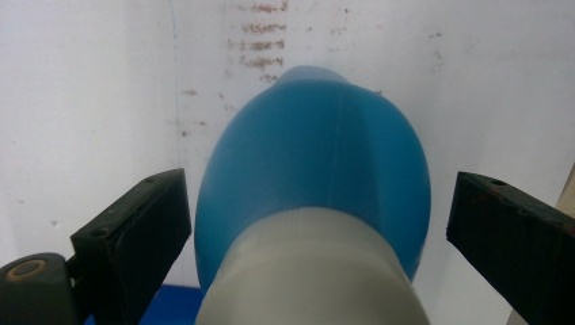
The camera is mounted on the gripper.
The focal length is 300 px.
| viewer distance to the bottle at pixel column 319, row 168 | 6cm |
| the surface at column 19, row 183 z distance from camera | 24cm |
| the surface at column 171, row 49 depth (from camera) | 21cm |
